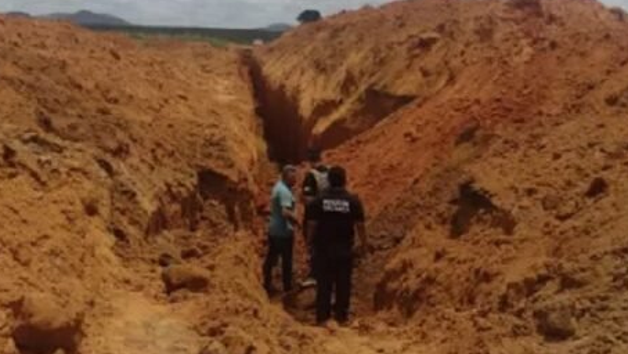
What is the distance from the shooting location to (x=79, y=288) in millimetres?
6127

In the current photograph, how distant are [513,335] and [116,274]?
293cm

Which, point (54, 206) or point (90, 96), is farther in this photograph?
point (90, 96)

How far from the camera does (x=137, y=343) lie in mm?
5902

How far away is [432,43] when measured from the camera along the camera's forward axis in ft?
48.2

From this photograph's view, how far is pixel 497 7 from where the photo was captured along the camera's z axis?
15.3 m

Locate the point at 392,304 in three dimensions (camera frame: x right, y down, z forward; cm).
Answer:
(72, 118, 850)

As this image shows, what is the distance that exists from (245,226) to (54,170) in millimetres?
3902

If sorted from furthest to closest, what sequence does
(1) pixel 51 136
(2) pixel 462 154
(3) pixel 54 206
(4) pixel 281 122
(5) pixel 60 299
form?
(4) pixel 281 122 → (2) pixel 462 154 → (1) pixel 51 136 → (3) pixel 54 206 → (5) pixel 60 299

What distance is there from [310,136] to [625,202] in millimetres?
8650

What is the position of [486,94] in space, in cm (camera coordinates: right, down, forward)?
(220, -105, 1190)

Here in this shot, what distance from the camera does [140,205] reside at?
27.3 ft

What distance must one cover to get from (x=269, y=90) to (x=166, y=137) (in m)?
8.11

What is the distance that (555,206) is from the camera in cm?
787

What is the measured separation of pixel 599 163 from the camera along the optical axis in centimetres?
816

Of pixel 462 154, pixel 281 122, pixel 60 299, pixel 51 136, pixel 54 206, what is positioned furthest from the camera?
pixel 281 122

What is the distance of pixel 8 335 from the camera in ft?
17.3

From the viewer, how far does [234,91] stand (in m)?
18.1

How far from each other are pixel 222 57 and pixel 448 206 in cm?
1392

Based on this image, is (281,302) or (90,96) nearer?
(281,302)

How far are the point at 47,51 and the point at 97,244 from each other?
738cm

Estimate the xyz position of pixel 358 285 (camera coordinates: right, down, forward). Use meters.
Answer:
(0.46, 1.12, 9.51)
